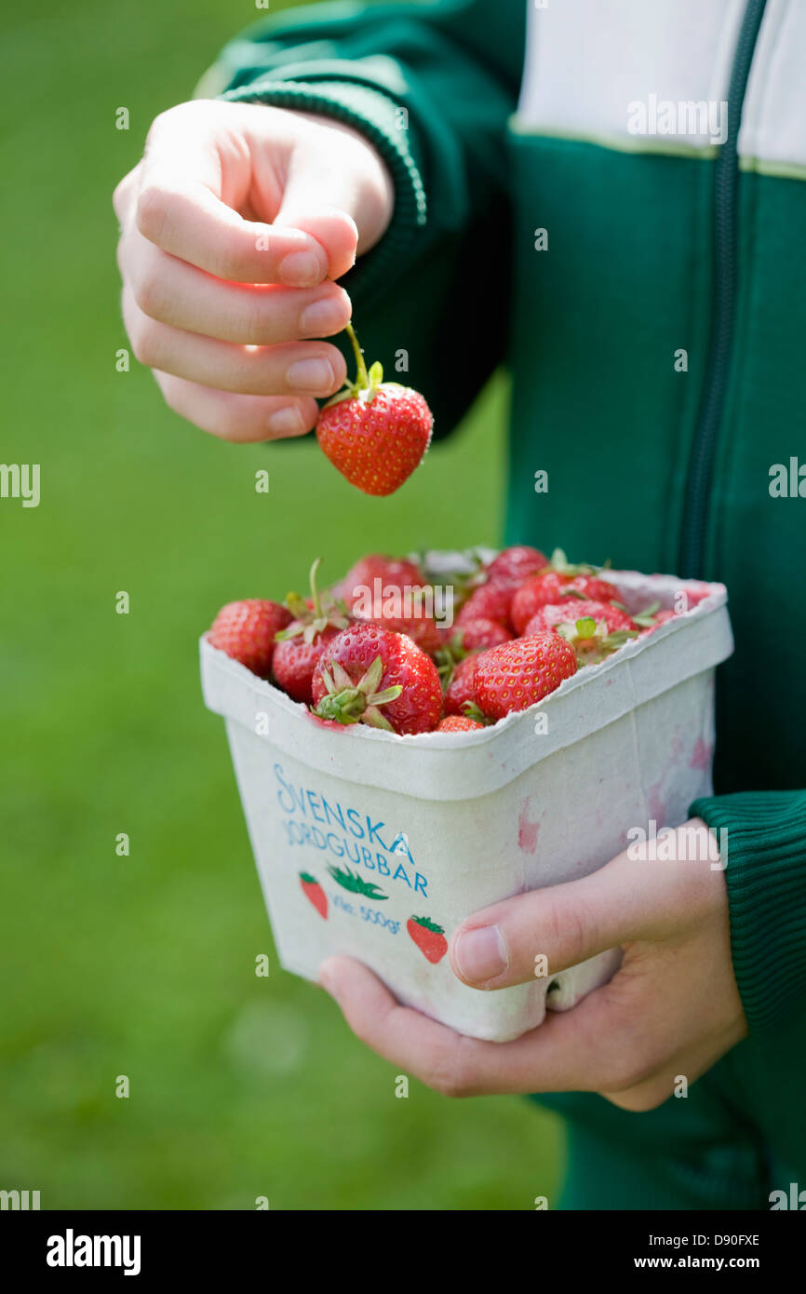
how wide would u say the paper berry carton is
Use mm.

Approx. 125 millimeters.

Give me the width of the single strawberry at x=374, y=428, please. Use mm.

Approx. 31 millimeters.

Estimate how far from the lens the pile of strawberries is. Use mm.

Approx. 513 millimeters.

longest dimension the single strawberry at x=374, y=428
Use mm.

Approx. 46 millimeters.

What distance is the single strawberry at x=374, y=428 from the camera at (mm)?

Approx. 512 millimeters.

